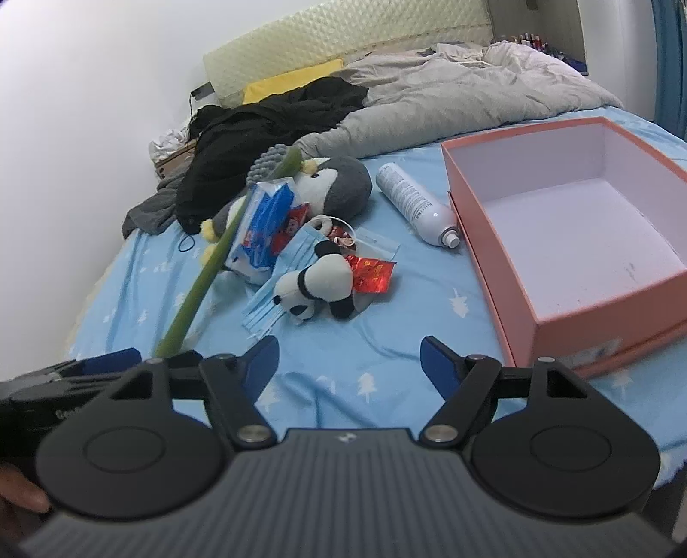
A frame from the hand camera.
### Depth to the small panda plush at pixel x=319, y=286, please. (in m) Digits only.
0.379

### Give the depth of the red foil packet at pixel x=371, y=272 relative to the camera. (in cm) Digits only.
41.2

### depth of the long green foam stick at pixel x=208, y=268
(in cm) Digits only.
45.9

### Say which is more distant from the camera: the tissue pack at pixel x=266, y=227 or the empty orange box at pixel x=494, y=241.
tissue pack

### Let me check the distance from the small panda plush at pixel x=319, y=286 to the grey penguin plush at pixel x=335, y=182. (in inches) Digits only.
8.0

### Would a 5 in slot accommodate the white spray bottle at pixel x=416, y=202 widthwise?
yes

